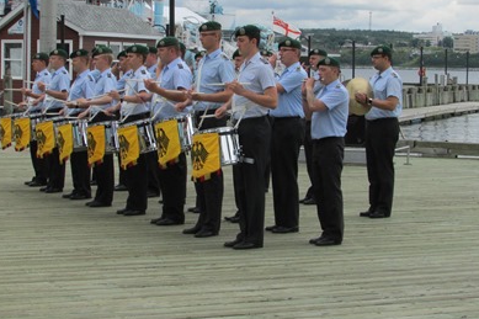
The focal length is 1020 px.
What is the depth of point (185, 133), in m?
9.633
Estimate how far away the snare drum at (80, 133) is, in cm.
1200.0
